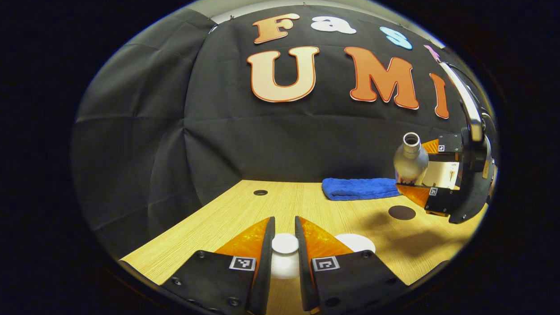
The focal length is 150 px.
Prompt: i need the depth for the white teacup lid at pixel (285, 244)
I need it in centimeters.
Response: 9.4 cm

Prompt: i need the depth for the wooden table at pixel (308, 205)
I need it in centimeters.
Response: 44.9 cm

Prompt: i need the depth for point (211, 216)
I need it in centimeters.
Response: 35.2 cm

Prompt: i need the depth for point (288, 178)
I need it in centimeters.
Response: 68.6 cm

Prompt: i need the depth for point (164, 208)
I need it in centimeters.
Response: 43.5 cm

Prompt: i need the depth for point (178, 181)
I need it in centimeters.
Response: 54.9 cm

